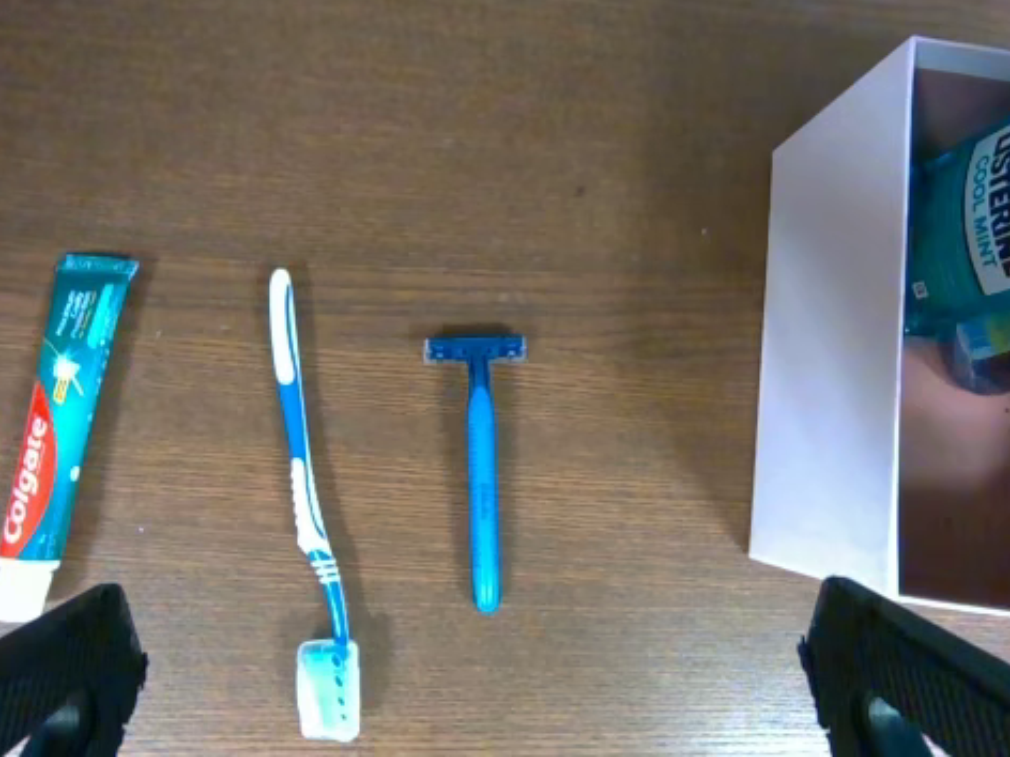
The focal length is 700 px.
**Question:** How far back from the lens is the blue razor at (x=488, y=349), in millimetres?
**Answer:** That's 294 millimetres.

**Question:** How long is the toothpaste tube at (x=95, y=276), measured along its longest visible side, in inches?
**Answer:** 5.7 inches, roughly.

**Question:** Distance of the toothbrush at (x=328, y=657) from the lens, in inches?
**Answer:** Roughly 10.7 inches from the viewpoint.

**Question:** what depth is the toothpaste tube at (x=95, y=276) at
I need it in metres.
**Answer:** That's 0.283 metres.

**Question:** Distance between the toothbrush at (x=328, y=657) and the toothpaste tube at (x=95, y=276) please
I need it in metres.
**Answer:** Around 0.181 metres.

